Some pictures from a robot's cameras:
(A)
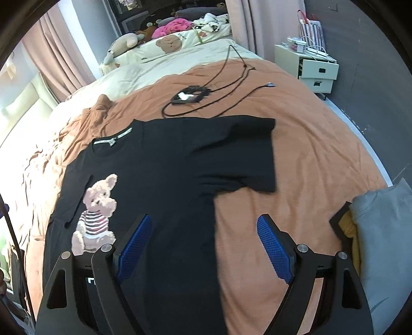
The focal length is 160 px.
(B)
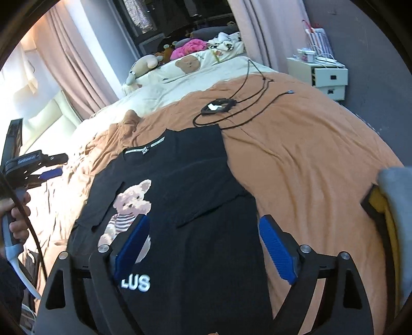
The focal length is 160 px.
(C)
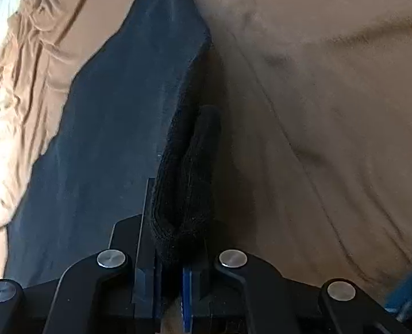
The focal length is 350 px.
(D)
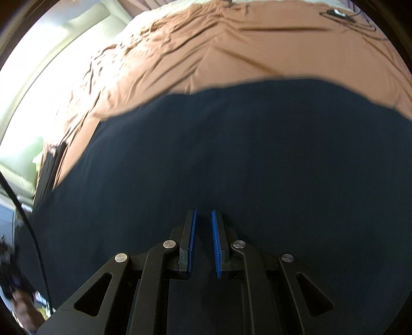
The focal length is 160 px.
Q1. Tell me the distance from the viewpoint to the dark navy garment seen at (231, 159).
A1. 13.7 cm

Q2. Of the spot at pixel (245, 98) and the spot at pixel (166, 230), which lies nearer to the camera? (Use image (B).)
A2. the spot at pixel (166, 230)

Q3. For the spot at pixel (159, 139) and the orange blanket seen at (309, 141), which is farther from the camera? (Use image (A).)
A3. the spot at pixel (159, 139)

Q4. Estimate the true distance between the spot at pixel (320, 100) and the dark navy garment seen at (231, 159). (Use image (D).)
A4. 11.4 cm

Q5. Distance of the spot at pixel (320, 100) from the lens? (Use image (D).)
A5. 12.2 cm

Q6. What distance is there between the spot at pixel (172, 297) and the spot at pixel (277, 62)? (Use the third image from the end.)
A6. 155.8 cm

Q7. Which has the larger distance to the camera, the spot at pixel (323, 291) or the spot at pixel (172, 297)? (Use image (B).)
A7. the spot at pixel (172, 297)

